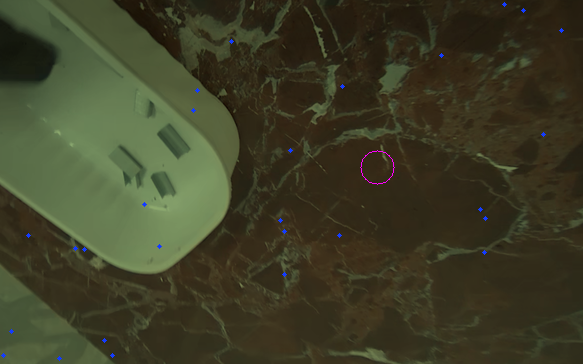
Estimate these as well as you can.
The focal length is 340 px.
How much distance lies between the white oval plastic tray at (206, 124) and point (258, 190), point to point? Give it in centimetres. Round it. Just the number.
9

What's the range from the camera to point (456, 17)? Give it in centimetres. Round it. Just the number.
20

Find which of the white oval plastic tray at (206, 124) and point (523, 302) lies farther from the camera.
point (523, 302)

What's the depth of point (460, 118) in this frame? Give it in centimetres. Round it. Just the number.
23

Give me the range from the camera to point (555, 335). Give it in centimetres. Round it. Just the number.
32

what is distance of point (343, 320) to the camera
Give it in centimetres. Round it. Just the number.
37

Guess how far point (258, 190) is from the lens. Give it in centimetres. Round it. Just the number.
30

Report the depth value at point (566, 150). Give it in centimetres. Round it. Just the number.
23

